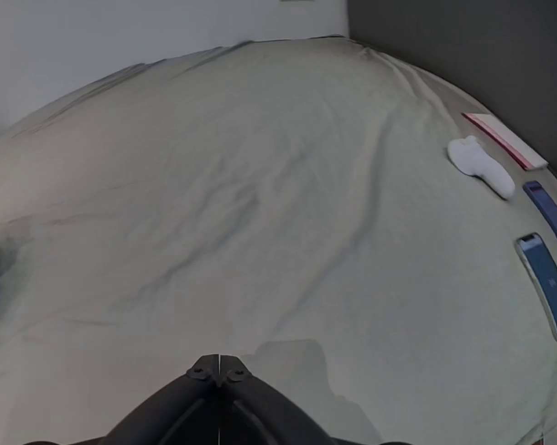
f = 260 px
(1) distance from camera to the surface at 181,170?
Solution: roughly 35.4 centimeters
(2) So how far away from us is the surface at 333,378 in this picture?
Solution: roughly 17.4 centimeters
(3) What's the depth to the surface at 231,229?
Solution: roughly 27.6 centimeters
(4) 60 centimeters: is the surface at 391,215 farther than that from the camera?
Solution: no
